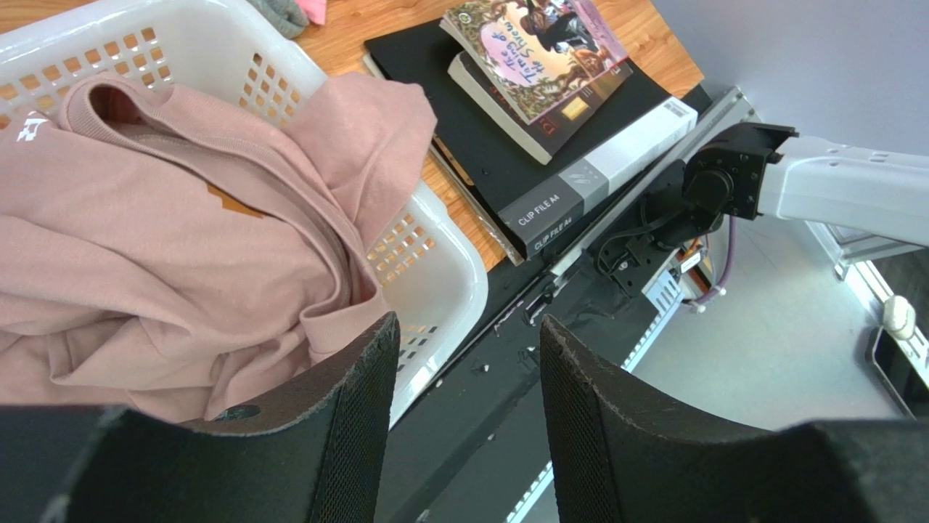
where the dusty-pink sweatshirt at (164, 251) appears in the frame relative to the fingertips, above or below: Above
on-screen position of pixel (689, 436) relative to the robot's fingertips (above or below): Below
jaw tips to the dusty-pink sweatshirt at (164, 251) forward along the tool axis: 67 millimetres
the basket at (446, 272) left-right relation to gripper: Left
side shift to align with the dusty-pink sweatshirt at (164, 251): Left: 148 millimetres
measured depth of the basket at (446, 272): 308 millimetres
